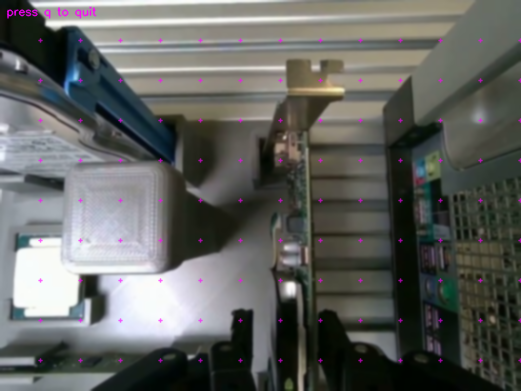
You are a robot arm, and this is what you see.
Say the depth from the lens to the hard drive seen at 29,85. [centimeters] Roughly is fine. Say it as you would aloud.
Nine centimetres

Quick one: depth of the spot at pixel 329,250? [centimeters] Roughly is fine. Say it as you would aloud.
Twenty-two centimetres

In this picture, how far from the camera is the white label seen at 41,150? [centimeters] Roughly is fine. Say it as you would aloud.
Fourteen centimetres

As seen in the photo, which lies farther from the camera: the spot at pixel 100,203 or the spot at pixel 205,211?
The spot at pixel 205,211

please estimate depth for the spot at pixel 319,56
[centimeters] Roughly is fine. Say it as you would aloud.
Twenty-four centimetres

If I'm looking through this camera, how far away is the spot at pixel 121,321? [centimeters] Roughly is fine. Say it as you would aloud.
Twenty-one centimetres

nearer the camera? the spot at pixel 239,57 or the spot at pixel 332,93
The spot at pixel 332,93

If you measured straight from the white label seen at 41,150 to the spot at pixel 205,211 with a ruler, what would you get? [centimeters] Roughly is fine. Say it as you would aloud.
Eight centimetres

